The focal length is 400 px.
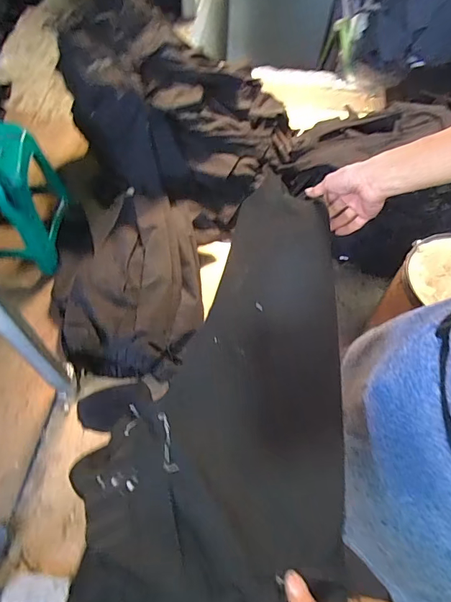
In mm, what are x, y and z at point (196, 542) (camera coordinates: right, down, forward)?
(-28, 225, 383)

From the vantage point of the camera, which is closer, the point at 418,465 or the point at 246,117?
the point at 418,465

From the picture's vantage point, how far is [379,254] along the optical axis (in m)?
1.432

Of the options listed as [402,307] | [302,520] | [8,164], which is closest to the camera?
[302,520]

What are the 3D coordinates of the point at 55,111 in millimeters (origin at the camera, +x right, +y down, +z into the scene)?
(-943, -1052, 2201)

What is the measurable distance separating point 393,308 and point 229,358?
31.45 inches

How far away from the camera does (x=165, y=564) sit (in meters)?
0.374

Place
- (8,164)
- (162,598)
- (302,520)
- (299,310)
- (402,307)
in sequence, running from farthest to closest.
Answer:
(8,164), (402,307), (299,310), (302,520), (162,598)

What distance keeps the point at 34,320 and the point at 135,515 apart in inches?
49.03

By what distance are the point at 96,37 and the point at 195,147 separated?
1.771 ft

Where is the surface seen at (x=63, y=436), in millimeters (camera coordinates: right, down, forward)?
(-536, 443, 1341)

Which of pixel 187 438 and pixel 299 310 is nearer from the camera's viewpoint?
pixel 187 438

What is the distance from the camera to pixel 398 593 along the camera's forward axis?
503mm

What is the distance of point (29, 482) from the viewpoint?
4.169 feet

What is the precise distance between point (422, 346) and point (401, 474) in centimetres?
12.8

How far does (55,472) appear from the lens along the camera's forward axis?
4.198ft

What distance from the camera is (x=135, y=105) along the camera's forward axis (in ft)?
5.180

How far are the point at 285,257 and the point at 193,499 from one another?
0.342m

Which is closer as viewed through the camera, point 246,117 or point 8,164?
point 8,164

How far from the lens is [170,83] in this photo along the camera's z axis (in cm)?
164.6

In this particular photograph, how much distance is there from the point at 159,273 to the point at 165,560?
48.98 inches

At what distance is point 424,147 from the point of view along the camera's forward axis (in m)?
0.505

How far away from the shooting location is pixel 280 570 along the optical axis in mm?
381
